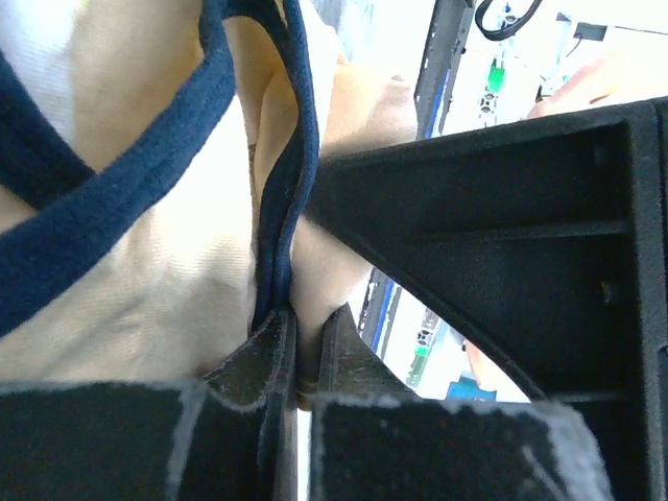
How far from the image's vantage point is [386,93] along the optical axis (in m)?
0.120

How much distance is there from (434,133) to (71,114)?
0.300 meters

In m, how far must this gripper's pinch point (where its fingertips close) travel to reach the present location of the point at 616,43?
2.626

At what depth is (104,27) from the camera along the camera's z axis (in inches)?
2.61

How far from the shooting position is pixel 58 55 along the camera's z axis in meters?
0.061

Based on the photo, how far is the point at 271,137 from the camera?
0.113 metres

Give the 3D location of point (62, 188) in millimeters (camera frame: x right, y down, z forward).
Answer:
(-41, -9, 67)

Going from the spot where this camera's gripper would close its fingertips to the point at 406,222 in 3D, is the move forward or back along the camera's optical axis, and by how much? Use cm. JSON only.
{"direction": "back", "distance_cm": 3.7}

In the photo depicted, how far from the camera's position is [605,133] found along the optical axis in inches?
3.57

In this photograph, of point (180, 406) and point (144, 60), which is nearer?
point (180, 406)

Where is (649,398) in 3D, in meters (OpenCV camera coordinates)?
(0.063, 0.029, 0.088)

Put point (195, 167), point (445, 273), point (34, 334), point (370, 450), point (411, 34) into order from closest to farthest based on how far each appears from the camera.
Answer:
point (370, 450), point (34, 334), point (195, 167), point (445, 273), point (411, 34)

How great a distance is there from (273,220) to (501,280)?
59mm

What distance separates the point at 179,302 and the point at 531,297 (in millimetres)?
80

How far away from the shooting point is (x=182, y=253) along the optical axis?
0.092 metres

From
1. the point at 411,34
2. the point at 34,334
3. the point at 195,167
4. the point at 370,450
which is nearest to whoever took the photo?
the point at 370,450

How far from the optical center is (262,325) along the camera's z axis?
4.49 inches

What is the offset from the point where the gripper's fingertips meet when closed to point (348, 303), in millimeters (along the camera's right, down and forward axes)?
(9, -3, -18)

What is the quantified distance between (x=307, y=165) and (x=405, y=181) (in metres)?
0.024

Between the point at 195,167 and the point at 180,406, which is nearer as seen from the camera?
the point at 180,406

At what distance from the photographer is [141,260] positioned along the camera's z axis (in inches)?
3.29

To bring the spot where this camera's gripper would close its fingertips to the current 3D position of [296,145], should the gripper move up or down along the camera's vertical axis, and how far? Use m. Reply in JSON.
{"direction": "up", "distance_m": 0.045}

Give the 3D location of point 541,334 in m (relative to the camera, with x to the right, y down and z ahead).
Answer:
(0.049, 0.020, 0.106)

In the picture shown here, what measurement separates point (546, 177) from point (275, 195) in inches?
2.55

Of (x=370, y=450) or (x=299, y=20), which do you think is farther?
(x=299, y=20)

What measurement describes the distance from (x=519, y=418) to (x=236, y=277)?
8.4 cm

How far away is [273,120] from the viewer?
11.2cm
